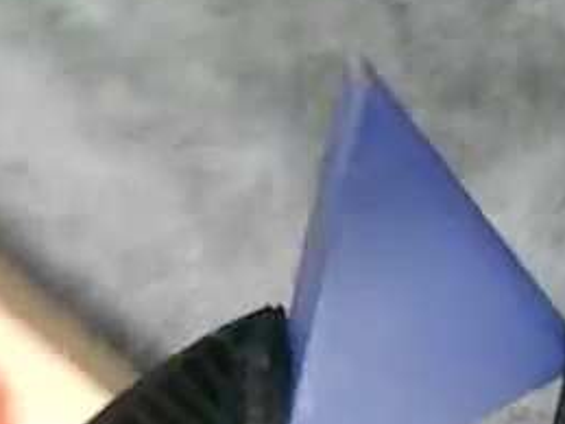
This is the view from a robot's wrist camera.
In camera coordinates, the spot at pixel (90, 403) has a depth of 15 centimeters.
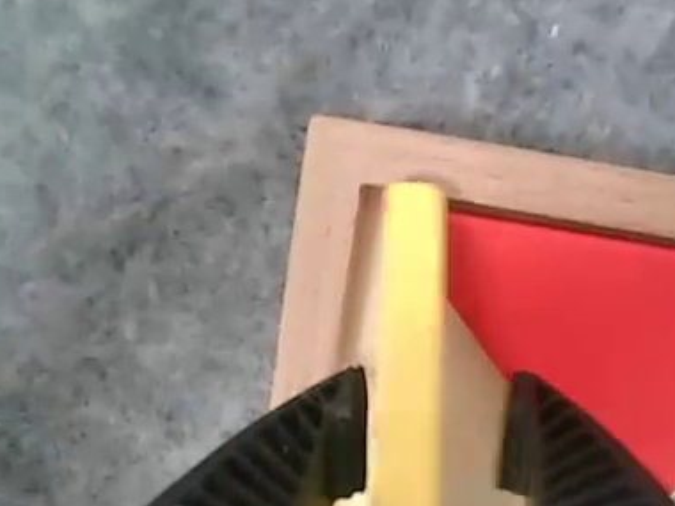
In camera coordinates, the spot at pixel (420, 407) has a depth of 12 centimeters.
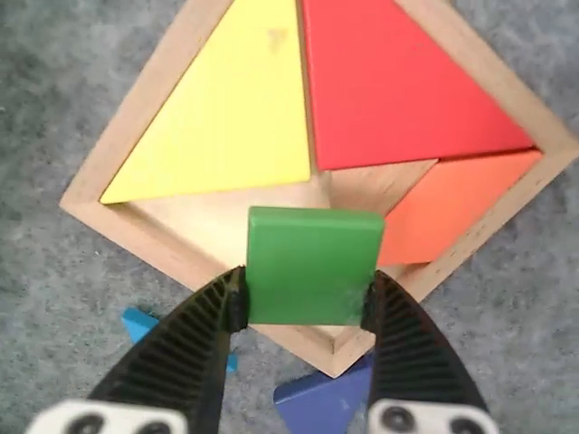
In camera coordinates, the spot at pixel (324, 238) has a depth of 11 centimeters.
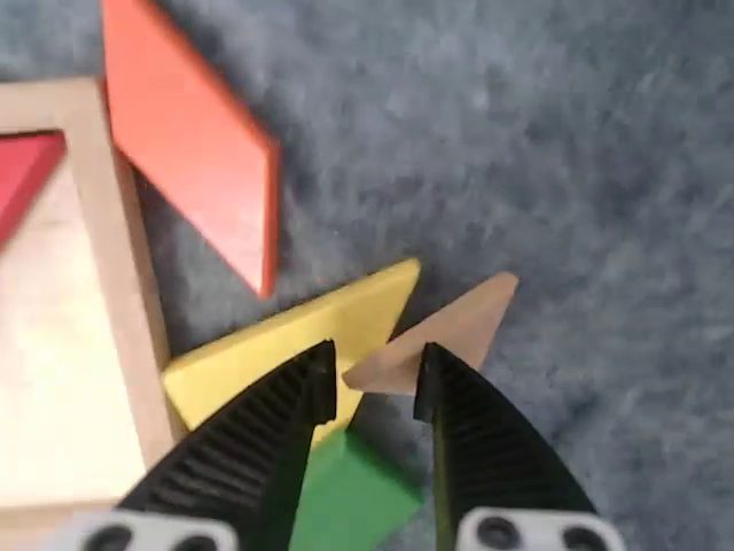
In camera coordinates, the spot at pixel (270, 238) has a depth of 12 centimeters.
